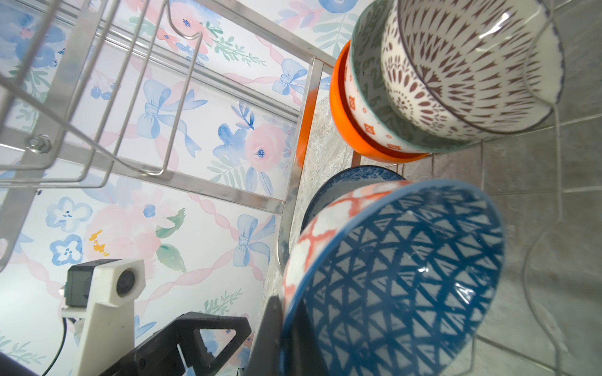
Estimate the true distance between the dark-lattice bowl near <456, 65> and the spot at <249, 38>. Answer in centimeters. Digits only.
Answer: 40.0
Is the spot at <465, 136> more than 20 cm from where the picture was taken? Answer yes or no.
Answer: no
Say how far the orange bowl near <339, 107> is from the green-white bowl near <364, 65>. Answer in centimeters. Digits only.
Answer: 3.3
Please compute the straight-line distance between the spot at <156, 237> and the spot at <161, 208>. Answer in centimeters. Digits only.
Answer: 7.0
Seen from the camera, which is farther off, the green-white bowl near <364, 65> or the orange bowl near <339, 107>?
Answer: orange bowl
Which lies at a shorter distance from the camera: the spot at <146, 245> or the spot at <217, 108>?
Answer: spot at <146, 245>
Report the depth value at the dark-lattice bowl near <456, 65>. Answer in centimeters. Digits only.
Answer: 16.3
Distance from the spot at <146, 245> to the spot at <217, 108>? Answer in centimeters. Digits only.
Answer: 38.8
